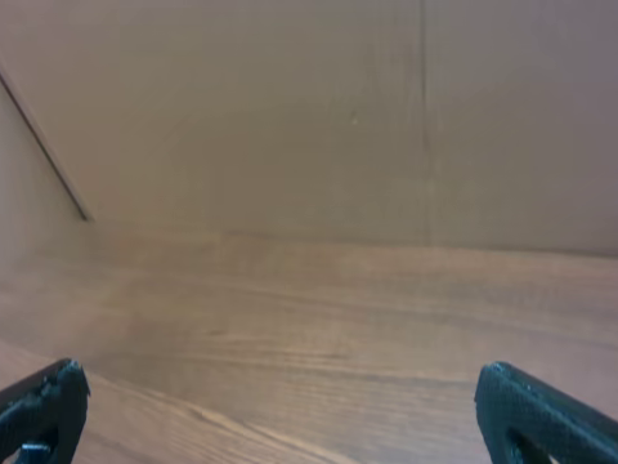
Q1. Report the point-to-point distance between pixel 398,235 and pixel 559,222. (Unit: centimetres)
A1. 22.7 cm

Q2. Report the point-to-point distance between pixel 460,112 and pixel 448,110. (Unit: centimetres)
A2. 1.5 cm

Q3. Report the point-to-point distance between pixel 201,271 and pixel 404,428. (Unit: centimetres)
A3. 44.8 cm

Q4. what depth is pixel 404,428 at
(Unit: centimetres)
A4. 43.8 cm

Q5. Say the depth of pixel 559,222. (Unit: centimetres)
A5. 59.8 cm

Q6. I need to know: is pixel 460,112 nearer the camera than pixel 201,271 is? Yes or no?
A6. yes

